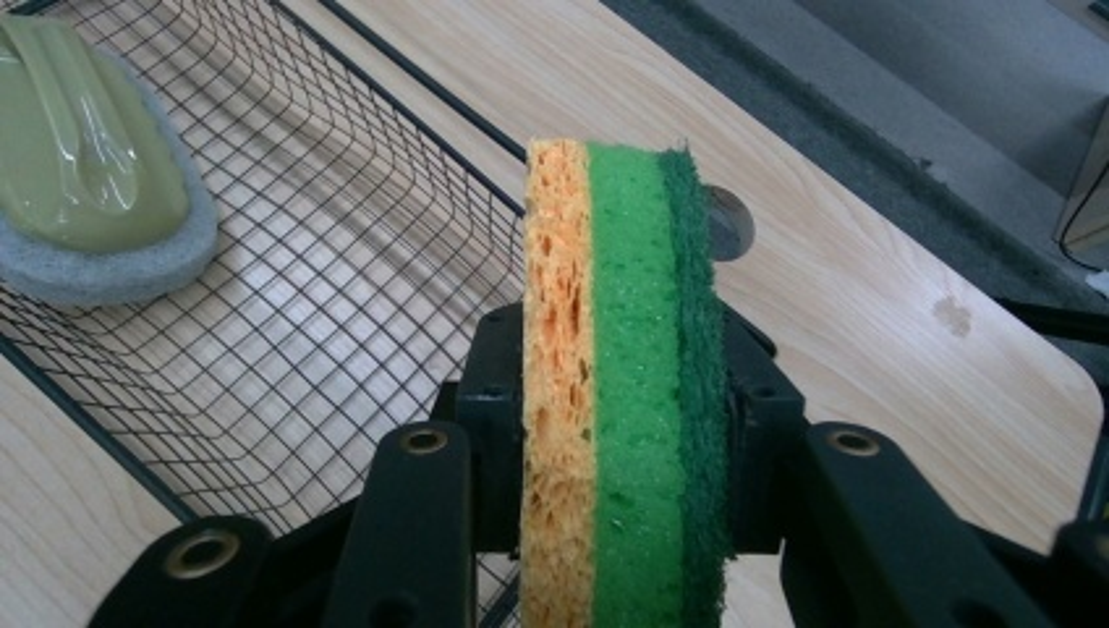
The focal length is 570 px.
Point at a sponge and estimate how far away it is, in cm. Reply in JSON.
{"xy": [626, 461], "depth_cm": 7.0}
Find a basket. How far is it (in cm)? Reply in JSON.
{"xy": [241, 383], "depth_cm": 24.3}
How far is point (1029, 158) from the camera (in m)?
1.27
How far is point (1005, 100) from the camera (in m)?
1.33
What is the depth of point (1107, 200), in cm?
116.3
